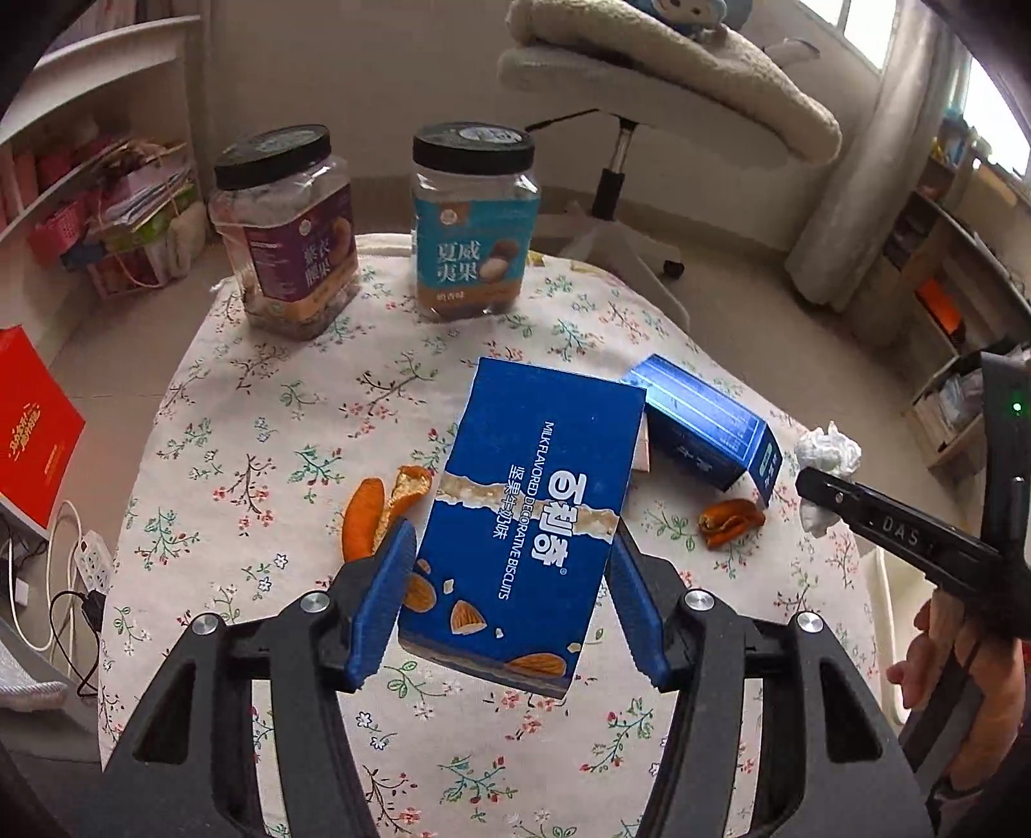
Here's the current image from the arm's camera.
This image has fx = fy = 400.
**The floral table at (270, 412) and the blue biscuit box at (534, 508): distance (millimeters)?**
240mm

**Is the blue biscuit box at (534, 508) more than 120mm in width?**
no

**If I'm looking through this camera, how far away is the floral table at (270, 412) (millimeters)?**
260mm

